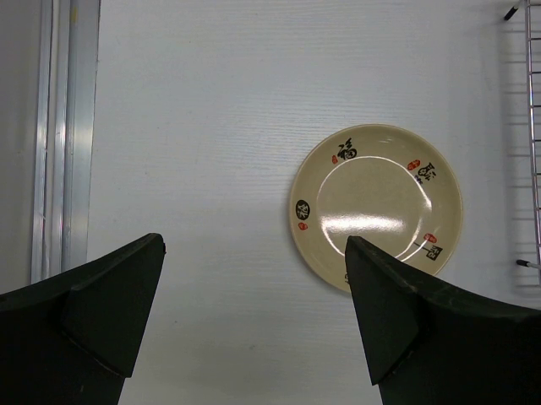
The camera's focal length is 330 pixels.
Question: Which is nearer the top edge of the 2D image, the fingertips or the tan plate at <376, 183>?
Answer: the tan plate at <376, 183>

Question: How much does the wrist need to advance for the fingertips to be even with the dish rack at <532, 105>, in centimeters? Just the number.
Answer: 18.8

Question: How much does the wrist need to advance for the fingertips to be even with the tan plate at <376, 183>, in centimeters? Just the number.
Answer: 12.5

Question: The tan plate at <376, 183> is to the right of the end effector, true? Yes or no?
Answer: yes

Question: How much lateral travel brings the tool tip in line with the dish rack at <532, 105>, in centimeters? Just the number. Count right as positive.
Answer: 25.6

